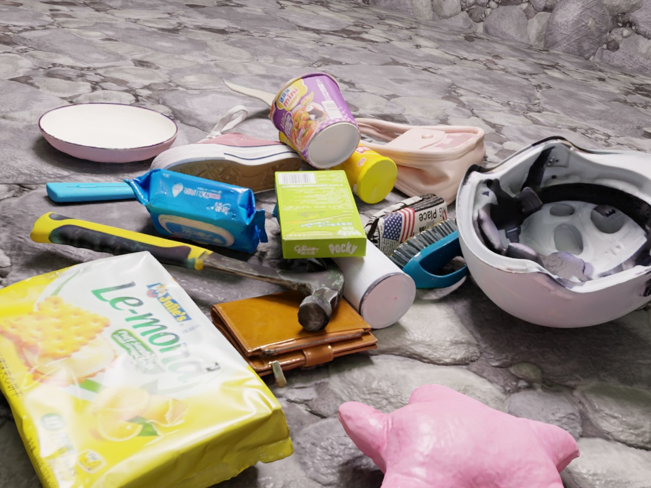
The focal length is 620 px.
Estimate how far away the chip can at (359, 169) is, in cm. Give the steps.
Edge pixels: (280, 132), (377, 203)
Actual span parallel to the image plane ≈ 18.4 cm
Apparent span = sqrt((377 - 280)^2 + (203 - 132)^2) = 120 px
Distance = focal length * actual span / apparent span = 620 * 18.4 / 120 = 95.1 cm
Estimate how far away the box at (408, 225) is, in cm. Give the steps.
Edge pixels: (374, 245), (442, 198)
Actual span parallel to the image plane ≈ 10.5 cm
Apparent span = sqrt((442 - 374)^2 + (245 - 198)^2) = 83 px
Distance = focal length * actual span / apparent span = 620 * 10.5 / 83 = 78.4 cm
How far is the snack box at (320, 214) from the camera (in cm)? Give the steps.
Edge pixels: (277, 217), (360, 217)
Actual span parallel to the image plane ≈ 9.0 cm
Apparent span = 360 - 277 = 83 px
Distance = focal length * actual span / apparent span = 620 * 9.0 / 83 = 67.2 cm
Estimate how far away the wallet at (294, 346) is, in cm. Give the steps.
Edge pixels: (226, 338), (377, 339)
Actual span parallel to the image plane ≈ 14.3 cm
Apparent span = sqrt((377 - 226)^2 + (339 - 338)^2) = 151 px
Distance = focal length * actual span / apparent span = 620 * 14.3 / 151 = 58.7 cm
